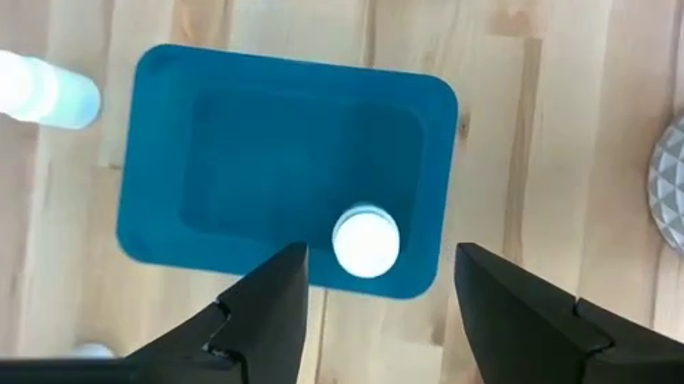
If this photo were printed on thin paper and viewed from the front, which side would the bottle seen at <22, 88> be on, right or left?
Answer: left
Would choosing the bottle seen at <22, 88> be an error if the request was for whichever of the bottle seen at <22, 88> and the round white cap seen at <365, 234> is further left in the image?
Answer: no
